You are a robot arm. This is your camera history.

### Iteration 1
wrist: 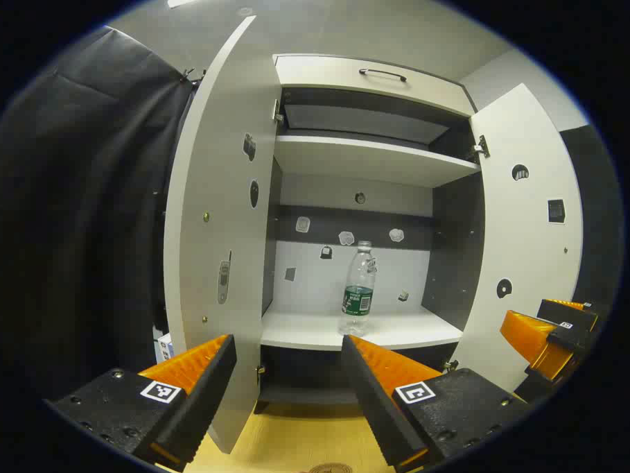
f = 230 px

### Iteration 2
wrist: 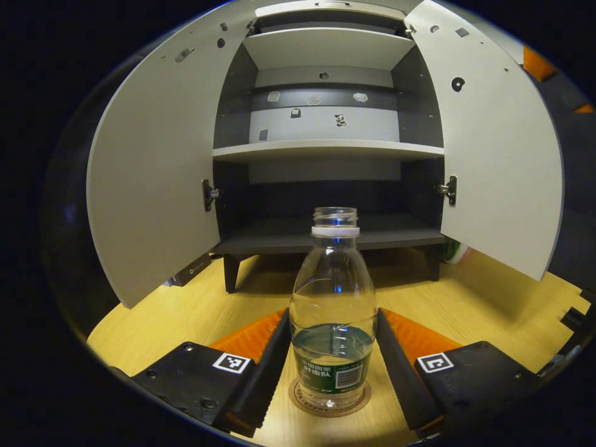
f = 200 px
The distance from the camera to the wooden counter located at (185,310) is 334 millimeters.
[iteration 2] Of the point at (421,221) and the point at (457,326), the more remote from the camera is the point at (421,221).
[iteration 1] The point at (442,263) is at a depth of 586 millimeters.
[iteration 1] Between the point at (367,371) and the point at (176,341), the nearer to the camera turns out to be the point at (367,371).
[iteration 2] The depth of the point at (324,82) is 522 millimeters.
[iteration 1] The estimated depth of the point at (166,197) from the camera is 662 millimeters.
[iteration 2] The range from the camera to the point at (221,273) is 511 millimeters.
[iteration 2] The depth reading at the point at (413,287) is 363 millimeters.
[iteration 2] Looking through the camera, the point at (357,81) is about 510 millimeters away.
